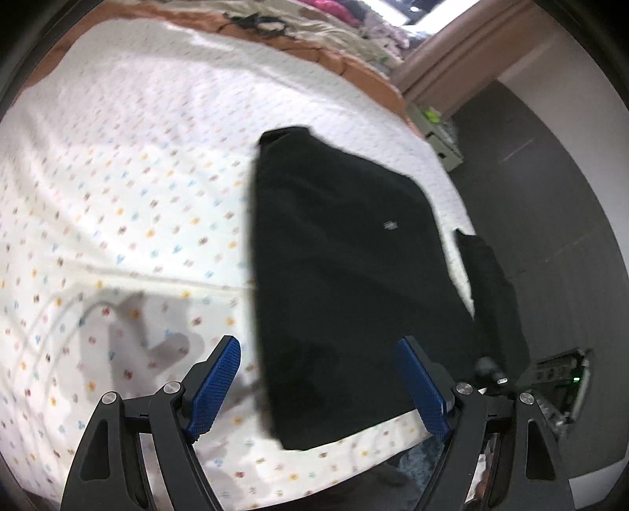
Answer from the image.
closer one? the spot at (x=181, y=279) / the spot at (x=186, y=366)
spot at (x=186, y=366)
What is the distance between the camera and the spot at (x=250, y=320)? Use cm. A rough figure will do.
19
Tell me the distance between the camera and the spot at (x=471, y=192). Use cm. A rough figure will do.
135
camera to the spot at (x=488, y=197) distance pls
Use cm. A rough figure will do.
124
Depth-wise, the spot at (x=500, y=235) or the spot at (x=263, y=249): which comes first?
spot at (x=263, y=249)
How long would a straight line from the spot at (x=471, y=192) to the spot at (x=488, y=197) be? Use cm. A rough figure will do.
14
